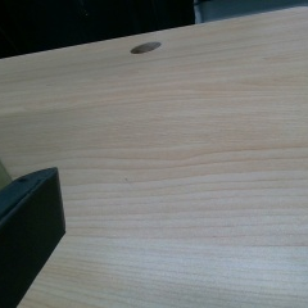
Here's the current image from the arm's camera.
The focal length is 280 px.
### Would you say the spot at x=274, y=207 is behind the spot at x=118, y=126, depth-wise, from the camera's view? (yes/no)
No

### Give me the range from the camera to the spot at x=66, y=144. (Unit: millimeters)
Estimated at 259 millimeters.

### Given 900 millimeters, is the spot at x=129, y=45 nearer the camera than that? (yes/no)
Yes

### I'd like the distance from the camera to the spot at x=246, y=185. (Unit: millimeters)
Roughly 167 millimeters from the viewpoint.

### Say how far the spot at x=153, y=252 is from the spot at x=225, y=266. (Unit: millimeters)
I get 39 millimeters.

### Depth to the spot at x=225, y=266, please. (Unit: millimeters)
Maybe 132 millimeters.

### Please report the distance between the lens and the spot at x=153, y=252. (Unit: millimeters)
149 millimeters.

